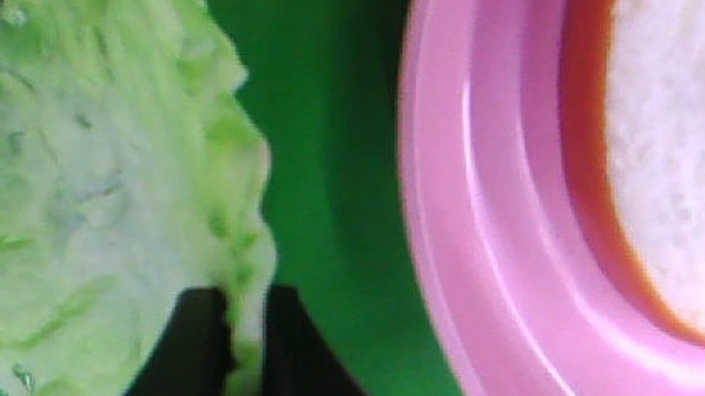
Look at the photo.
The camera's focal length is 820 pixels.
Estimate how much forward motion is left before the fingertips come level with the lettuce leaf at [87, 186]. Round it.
3 cm
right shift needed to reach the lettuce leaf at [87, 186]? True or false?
False
